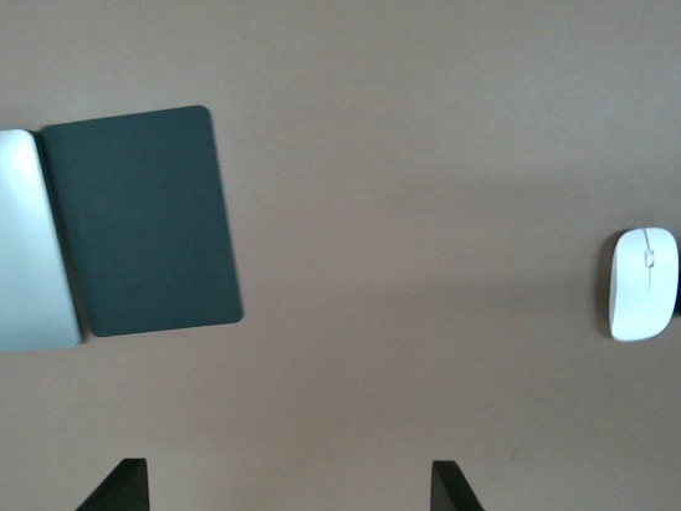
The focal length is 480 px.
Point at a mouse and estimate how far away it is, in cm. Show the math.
Location: (645, 281)
Edge pixels: (643, 228), (643, 340)
Size in the image = 340 - 228 = 112 px
Actual size ≈ 11.3 cm
Depth = focal length * actual size / size in the image = 480 * 11.3 / 112 = 48.4 cm
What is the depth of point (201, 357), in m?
0.503
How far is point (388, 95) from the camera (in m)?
0.430
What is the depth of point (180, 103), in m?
0.433
